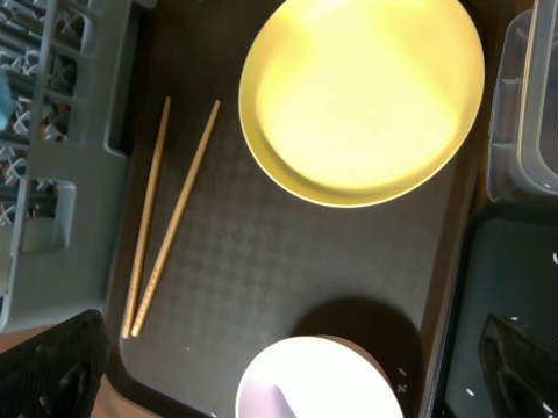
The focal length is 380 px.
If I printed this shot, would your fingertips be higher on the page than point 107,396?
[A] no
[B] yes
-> B
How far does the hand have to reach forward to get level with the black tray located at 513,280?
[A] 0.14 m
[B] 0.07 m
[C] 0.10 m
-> A
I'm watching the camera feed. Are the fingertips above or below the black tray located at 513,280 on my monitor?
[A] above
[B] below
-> B
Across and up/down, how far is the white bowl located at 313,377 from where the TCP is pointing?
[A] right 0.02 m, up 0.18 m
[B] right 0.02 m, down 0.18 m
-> B
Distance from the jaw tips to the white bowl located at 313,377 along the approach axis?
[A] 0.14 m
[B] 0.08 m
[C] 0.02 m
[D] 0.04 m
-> A
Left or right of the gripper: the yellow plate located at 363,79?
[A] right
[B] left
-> A
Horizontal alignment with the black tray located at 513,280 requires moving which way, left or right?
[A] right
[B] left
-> A
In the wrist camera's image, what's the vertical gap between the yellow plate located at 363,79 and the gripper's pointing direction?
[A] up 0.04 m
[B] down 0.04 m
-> A
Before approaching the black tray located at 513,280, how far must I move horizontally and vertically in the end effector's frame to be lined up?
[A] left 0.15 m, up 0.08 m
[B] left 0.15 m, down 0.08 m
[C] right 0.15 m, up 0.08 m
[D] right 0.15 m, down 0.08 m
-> D
